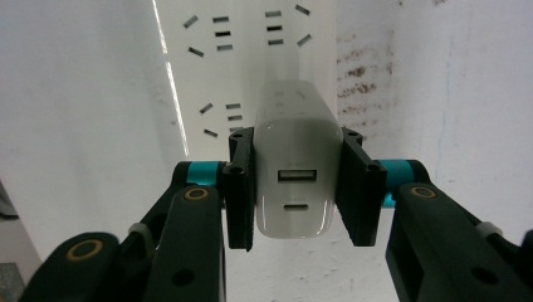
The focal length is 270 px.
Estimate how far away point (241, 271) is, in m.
0.218
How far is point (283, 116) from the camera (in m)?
0.092
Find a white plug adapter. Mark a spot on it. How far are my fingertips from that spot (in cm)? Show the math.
Where the fingertips would meet: at (287, 166), depth ≈ 11.2 cm
White plug adapter: at (297, 132), depth ≈ 9.2 cm
Forward = object depth - fingertip depth = 9.2 - 11.2 = -2.0 cm
Right of the fingertips ≈ 0.2 cm
Down from the fingertips ≈ -1.3 cm
Total distance = √(forward² + right² + down²) = √((-2.0)² + 0.2² + (-1.3)²) = 2.4 cm
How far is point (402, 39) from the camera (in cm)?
16.5
